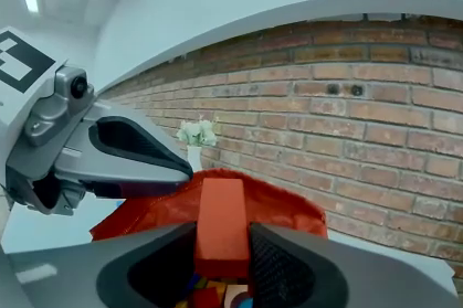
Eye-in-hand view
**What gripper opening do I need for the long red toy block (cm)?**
Something like 3.0cm.

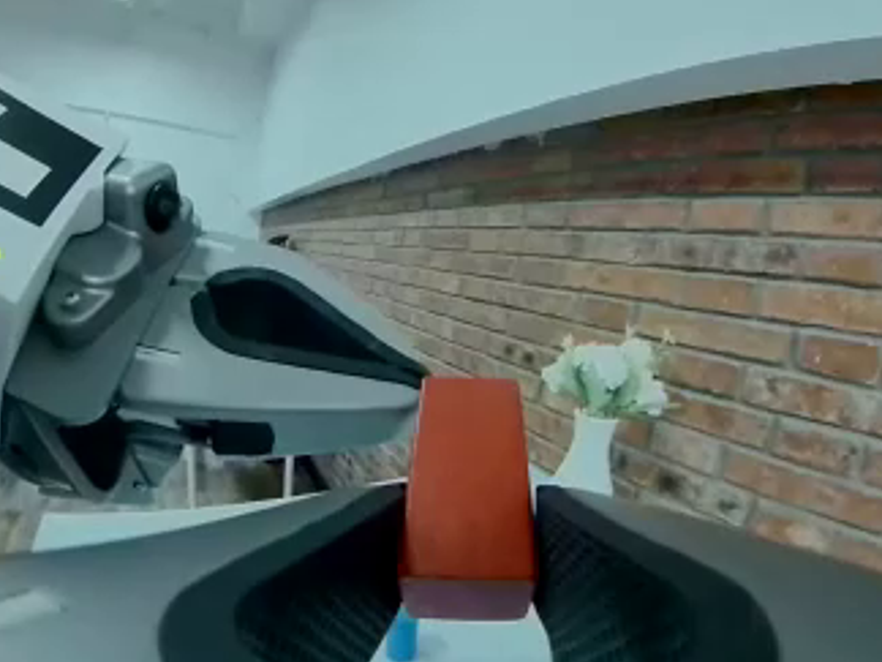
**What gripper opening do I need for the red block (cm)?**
Something like 3.0cm.

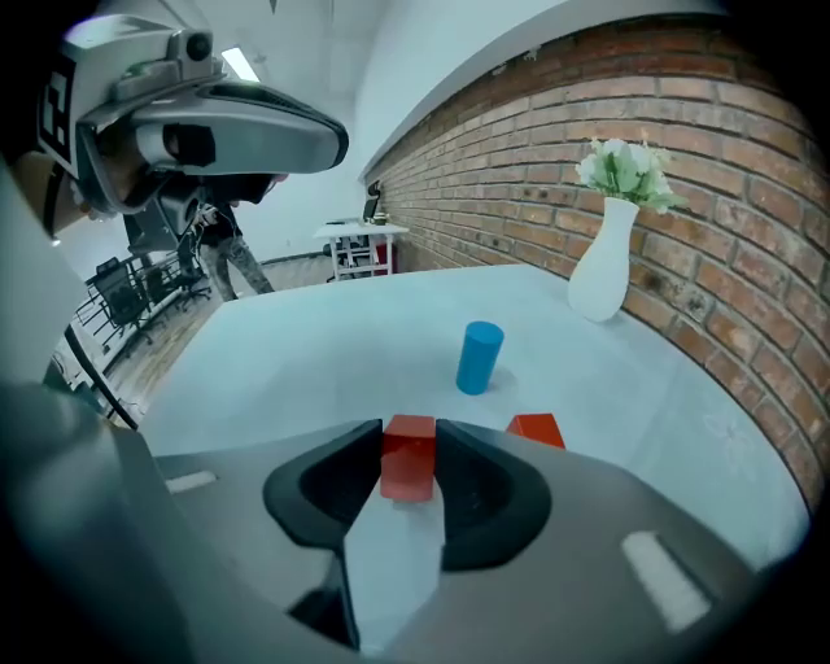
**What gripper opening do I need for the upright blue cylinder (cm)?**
Something like 2.9cm.

